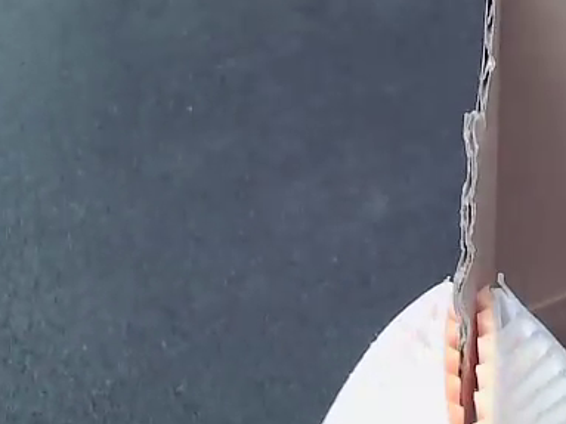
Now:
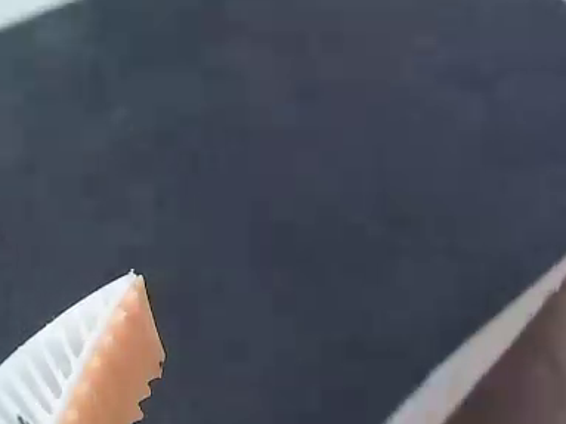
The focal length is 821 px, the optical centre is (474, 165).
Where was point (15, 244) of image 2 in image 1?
[184, 81]
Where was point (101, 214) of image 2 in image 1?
[316, 48]
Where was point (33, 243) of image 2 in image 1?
[211, 80]
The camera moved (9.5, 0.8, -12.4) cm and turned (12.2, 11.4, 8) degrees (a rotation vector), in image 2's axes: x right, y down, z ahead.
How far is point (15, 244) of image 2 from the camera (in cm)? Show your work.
Same point in image 1: (184, 81)
Lens distortion: too large to triangulate
Depth by eye ≈ 46.7 cm
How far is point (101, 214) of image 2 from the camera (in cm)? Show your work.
Same point in image 1: (316, 48)
Lens distortion: too large to triangulate
Depth by eye ≈ 50.2 cm
